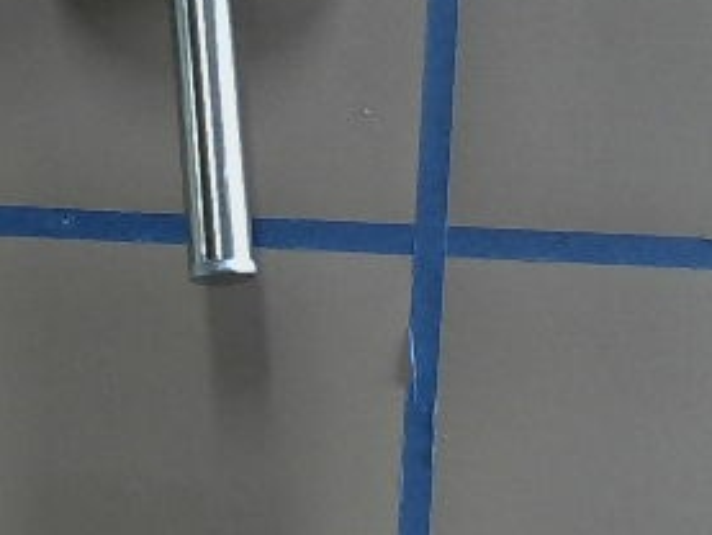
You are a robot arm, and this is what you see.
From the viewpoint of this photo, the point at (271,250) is 15.1 inches away.
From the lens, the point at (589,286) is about 14.8 inches away.
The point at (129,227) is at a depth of 15.2 inches.
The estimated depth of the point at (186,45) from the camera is 13.4 inches.
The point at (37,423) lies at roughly 15.0 inches from the camera.
